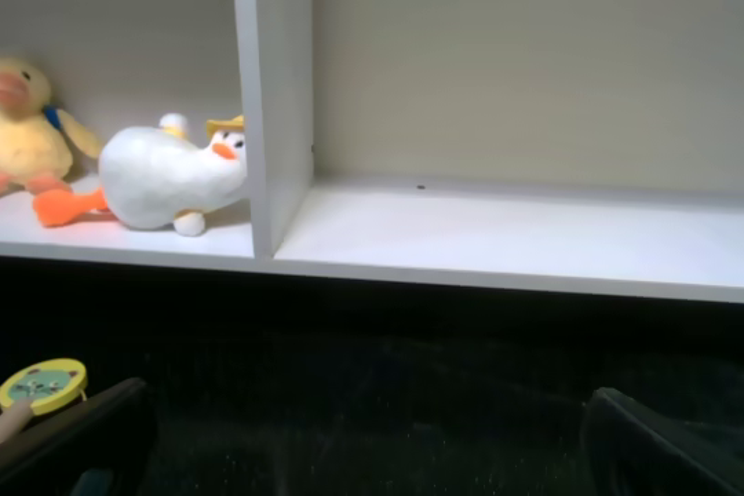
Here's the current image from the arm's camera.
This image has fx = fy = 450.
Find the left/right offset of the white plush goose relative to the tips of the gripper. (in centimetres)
14.4cm to the left
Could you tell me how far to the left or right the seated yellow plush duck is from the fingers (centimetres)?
31.1cm to the left
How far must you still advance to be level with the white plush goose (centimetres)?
22.1cm
